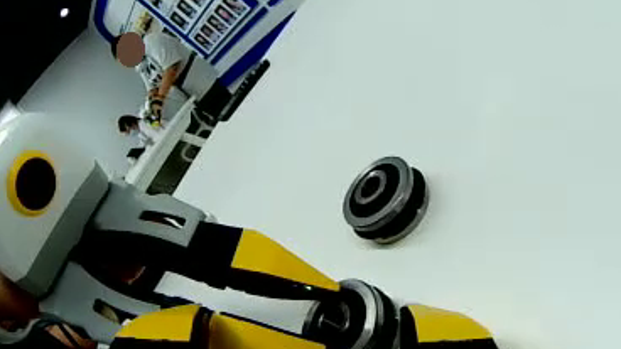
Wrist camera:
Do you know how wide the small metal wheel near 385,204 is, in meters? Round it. 0.04 meters
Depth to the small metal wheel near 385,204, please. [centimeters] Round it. 16 centimeters
